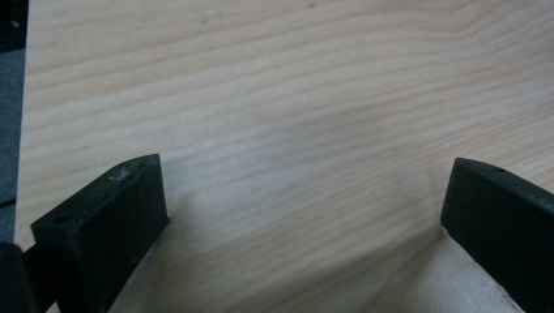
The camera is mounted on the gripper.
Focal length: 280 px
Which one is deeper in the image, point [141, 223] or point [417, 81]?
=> Probably point [417, 81].
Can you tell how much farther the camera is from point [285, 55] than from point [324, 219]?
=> Around 3.1 centimetres, I think.
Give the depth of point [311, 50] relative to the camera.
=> Roughly 13.1 centimetres.
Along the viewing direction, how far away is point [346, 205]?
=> About 10.1 centimetres.
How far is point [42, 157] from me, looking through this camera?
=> Somewhere near 10.8 centimetres.
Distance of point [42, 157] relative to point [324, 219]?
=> roughly 10.9 centimetres
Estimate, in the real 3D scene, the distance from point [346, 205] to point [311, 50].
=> roughly 7.4 centimetres
